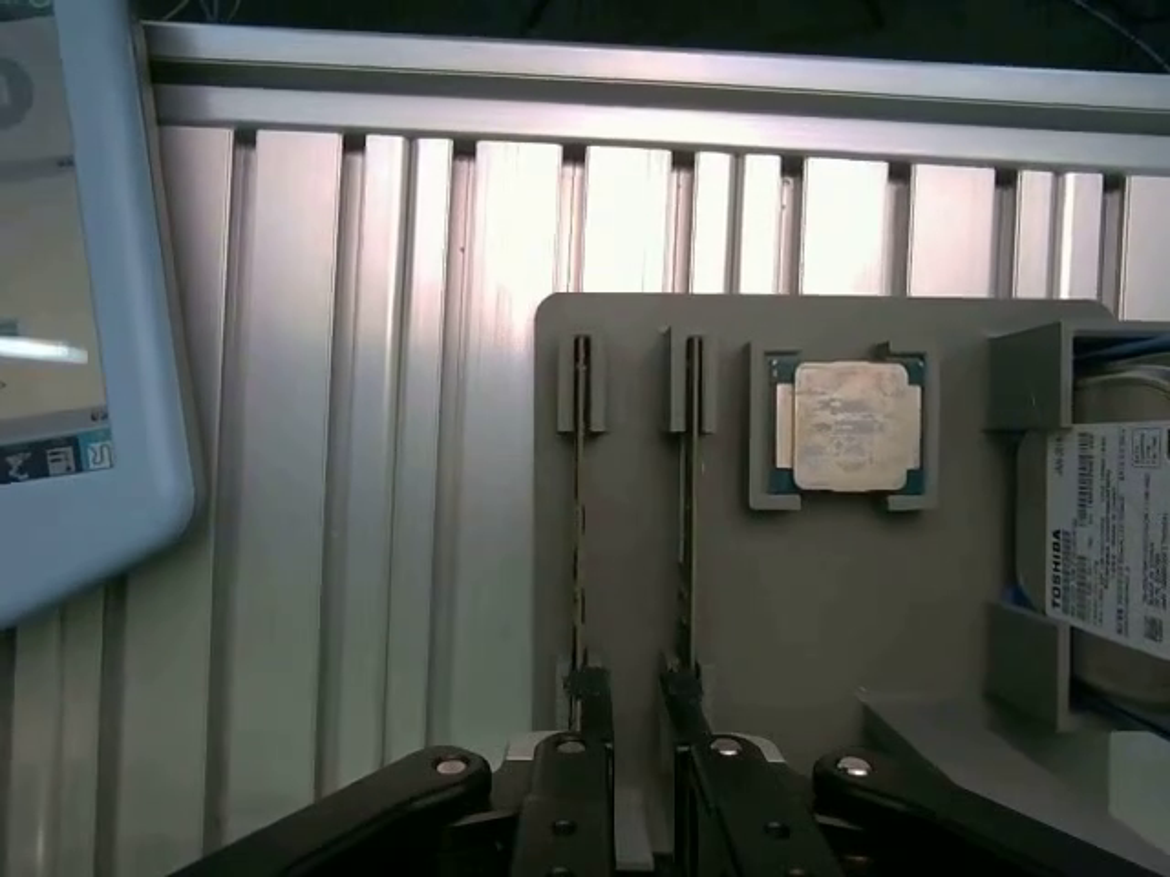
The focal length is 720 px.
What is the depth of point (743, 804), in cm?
8.7
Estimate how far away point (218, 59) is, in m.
0.259
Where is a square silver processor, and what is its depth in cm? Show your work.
Position in the image: (860, 410)
Opposite edges: (856, 362), (856, 492)
Span in the image = 492 - 362 = 130 px
Physical span ≈ 4.3 cm
Depth = focal length · physical span / span in the image = 720 · 4.3 / 130 = 23.8 cm
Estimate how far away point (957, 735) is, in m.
0.228
